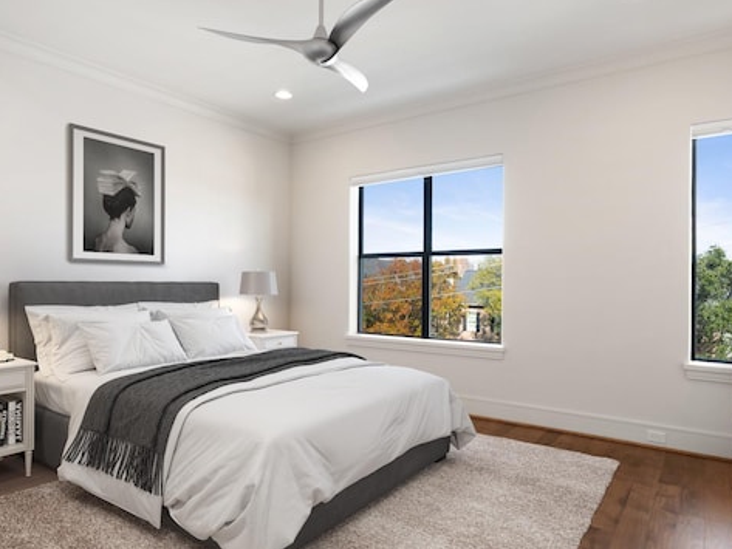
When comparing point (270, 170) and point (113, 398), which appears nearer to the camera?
point (113, 398)

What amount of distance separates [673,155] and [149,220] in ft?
13.6

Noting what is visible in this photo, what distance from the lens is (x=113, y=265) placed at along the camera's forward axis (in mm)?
4211

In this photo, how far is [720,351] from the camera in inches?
129

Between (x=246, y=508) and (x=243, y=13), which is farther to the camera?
(x=243, y=13)

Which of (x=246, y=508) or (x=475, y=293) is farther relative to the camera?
(x=475, y=293)

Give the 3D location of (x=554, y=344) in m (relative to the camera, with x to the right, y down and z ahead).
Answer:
(1.51, 0.55, 3.84)

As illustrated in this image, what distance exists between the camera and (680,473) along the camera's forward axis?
2.92m

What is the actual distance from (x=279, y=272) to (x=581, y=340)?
324 cm

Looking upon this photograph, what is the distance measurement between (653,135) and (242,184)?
375 centimetres

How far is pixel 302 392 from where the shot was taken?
8.44ft

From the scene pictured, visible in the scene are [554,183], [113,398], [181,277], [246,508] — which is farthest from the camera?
[181,277]

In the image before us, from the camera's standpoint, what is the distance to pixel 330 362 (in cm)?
325

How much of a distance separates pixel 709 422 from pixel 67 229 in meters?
4.80

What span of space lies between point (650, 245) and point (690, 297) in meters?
0.45

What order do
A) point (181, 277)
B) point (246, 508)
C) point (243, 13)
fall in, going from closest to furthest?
point (246, 508)
point (243, 13)
point (181, 277)

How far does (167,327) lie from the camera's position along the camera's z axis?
3606 millimetres

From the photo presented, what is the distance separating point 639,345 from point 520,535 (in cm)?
187

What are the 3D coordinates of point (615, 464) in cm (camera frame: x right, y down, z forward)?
(160, 122, 308)

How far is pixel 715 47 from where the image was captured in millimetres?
3144

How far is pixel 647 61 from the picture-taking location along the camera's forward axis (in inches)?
134

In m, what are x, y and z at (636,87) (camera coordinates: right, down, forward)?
(1.98, -1.37, 3.47)

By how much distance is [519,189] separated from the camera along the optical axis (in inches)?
159
